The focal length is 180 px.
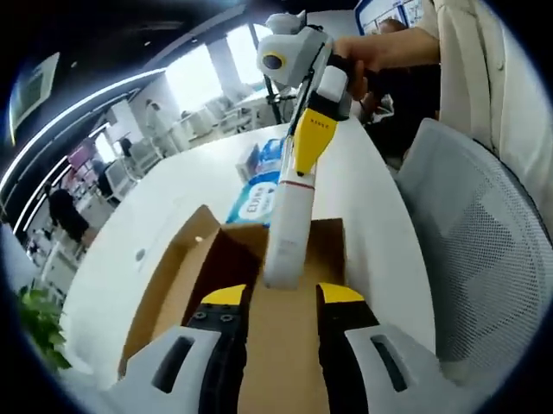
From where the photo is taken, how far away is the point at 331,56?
12.6cm

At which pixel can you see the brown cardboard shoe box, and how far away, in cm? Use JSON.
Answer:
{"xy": [173, 285], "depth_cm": 25.7}

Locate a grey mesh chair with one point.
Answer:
(484, 233)

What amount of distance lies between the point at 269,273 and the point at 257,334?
0.429 ft

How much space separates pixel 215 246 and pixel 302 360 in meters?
0.174

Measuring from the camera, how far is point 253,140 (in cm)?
69.8

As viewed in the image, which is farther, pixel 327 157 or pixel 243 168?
pixel 327 157

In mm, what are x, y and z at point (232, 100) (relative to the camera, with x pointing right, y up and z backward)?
(-972, 2025, -3005)

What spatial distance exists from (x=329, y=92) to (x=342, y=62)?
52mm

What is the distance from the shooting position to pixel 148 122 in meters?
2.450

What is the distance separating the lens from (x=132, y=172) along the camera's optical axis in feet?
6.439

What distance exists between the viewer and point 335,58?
4.98 inches

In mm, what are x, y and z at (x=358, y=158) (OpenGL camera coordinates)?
(190, 120, -427)

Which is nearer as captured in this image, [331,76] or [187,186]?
[331,76]

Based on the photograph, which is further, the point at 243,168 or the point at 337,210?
the point at 243,168

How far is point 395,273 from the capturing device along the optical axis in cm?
20.3

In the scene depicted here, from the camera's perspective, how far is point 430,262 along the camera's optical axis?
21.4 centimetres

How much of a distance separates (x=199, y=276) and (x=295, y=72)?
25.1cm

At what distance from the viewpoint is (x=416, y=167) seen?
27.2 cm

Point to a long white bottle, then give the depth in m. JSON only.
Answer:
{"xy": [286, 233], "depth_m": 0.131}
